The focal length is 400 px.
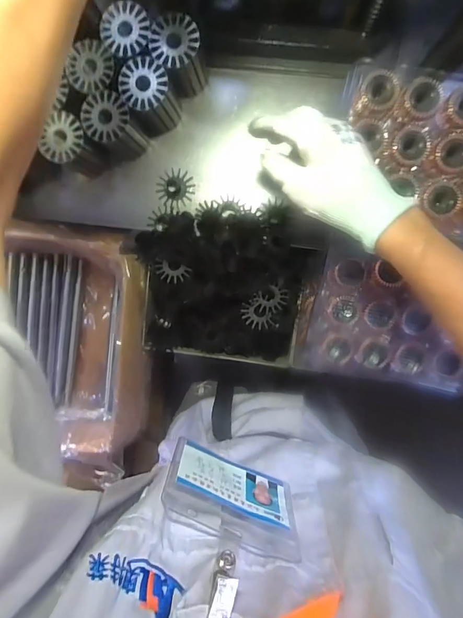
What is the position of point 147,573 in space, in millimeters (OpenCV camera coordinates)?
(-47, 148, 225)

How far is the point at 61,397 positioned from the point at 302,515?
0.49m

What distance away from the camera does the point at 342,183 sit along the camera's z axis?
331 millimetres

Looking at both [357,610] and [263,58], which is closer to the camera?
[357,610]

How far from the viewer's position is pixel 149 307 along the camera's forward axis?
0.57 meters

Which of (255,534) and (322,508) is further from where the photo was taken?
(322,508)

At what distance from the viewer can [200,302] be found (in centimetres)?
52.9

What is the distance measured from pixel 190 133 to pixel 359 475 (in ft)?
1.43

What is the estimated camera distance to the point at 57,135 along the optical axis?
1.449 feet

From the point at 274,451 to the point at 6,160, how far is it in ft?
1.01

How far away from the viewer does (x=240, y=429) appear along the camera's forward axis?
0.51 m

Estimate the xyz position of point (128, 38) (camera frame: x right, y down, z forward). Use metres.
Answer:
(-0.108, -0.284, 0.424)

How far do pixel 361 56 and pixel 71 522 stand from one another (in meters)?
0.53

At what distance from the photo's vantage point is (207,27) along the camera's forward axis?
0.47m

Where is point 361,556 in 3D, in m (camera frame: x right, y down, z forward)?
(0.085, 0.161, 0.263)

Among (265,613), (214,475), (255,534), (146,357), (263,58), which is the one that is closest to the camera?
(265,613)

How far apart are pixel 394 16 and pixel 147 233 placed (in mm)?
379

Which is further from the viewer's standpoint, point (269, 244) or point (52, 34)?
point (269, 244)

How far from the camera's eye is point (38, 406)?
22.3 cm

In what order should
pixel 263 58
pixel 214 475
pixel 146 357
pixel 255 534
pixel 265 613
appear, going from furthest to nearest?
pixel 146 357 → pixel 263 58 → pixel 214 475 → pixel 255 534 → pixel 265 613

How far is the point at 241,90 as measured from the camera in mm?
496

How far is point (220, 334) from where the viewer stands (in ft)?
1.81

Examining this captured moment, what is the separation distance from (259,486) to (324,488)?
0.06 metres
